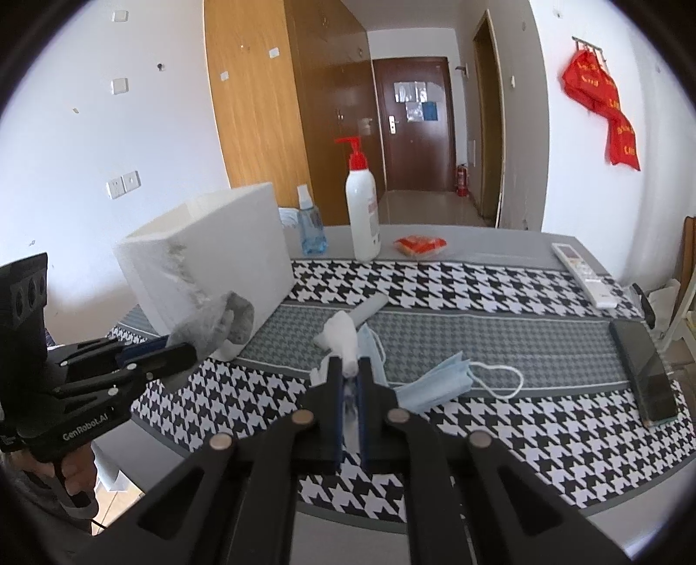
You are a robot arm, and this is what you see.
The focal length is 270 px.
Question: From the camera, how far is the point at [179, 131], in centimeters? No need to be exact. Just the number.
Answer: 104

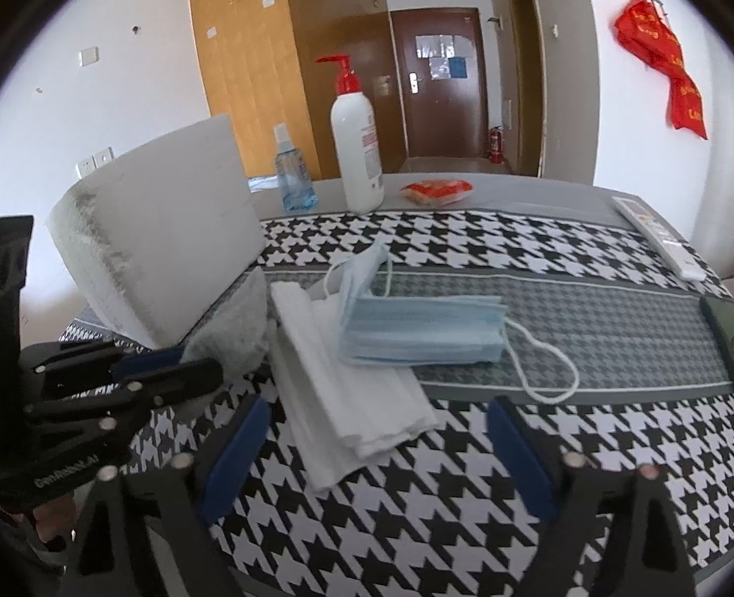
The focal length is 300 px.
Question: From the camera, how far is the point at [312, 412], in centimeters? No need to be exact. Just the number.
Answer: 15

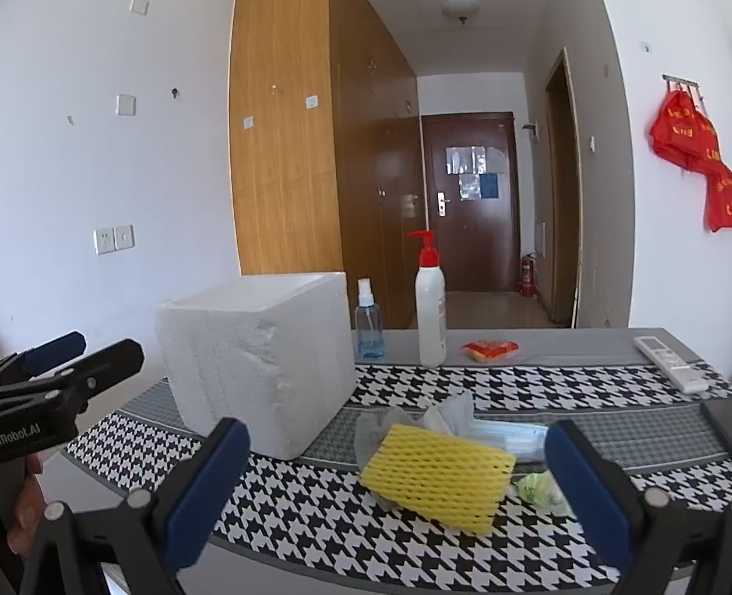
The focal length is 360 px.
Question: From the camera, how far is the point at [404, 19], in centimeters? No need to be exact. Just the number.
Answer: 221

